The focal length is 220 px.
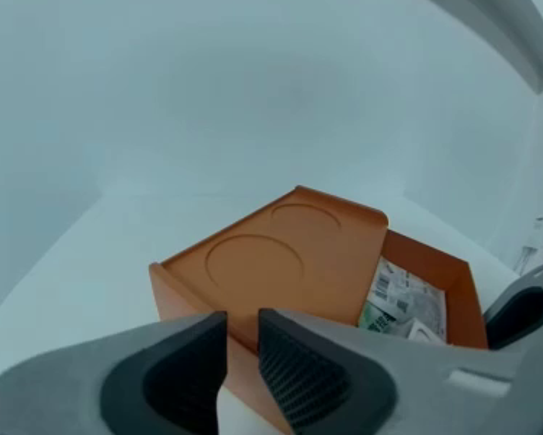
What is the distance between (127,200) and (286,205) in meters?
0.325

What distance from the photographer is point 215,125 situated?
390 millimetres

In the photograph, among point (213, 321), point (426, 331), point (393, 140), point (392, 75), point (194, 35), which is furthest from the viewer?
point (393, 140)

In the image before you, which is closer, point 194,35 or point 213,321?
point 213,321

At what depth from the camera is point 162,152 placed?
15.15 inches

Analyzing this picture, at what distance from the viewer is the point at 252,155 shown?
0.436 meters

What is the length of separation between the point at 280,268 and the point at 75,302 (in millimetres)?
236

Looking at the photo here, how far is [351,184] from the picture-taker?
527 mm

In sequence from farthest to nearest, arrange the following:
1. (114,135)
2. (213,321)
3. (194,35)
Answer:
(114,135), (194,35), (213,321)

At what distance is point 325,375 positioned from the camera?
0.218 ft

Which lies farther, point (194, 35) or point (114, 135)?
point (114, 135)

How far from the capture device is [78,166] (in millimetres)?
345

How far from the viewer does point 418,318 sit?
0.641 ft

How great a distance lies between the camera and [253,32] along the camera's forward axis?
0.327 m

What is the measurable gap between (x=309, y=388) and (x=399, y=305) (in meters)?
0.181

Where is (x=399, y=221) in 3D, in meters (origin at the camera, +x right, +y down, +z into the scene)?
(0.278, 0.011, 0.447)

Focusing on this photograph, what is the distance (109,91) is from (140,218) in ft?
0.831

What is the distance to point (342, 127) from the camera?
1.498 feet

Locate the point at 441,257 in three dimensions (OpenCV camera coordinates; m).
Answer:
(0.219, 0.052, 0.247)

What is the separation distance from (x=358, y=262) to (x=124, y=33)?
19.96 inches

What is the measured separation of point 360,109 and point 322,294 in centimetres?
44.4

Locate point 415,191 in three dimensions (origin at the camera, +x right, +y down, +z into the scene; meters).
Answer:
(0.429, -0.074, 0.598)

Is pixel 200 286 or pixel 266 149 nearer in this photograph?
pixel 200 286
